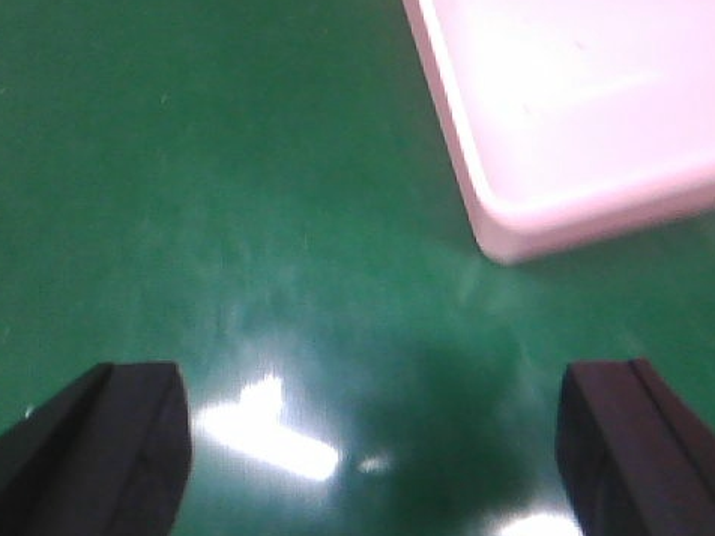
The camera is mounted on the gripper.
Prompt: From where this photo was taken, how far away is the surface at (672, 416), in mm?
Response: around 96 mm

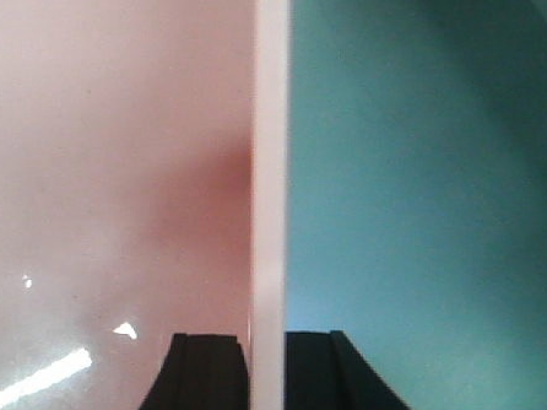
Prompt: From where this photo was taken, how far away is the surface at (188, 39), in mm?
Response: around 187 mm

